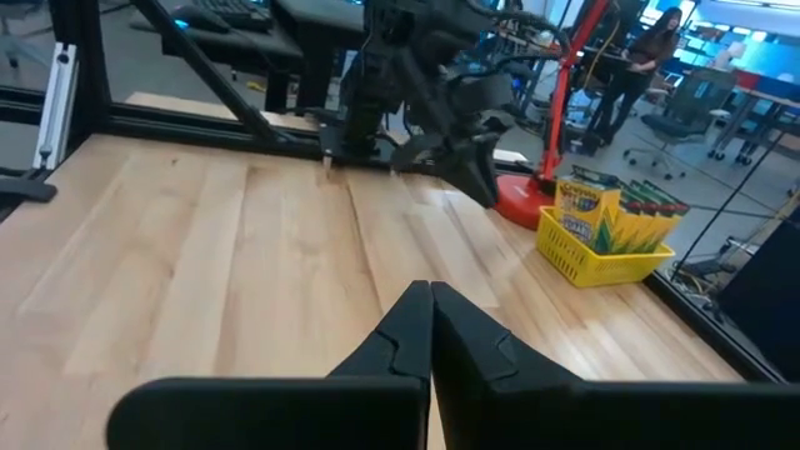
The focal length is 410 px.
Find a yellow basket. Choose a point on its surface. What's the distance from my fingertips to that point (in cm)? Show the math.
Where the fingertips would meet: pixel (436, 297), depth ≈ 10.9 cm
Yellow basket: pixel (590, 269), depth ≈ 48.2 cm
Forward = object depth - fingertip depth = 48.2 - 10.9 = 37.3 cm
Right of the fingertips ≈ 22.0 cm
Down from the fingertips ≈ 3.1 cm
Straight-line distance = √(forward² + right² + down²) = √(37.3² + 22.0² + 3.1²) = 43.4 cm
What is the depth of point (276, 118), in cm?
71.8
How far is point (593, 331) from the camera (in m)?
0.44
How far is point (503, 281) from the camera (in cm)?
47.5
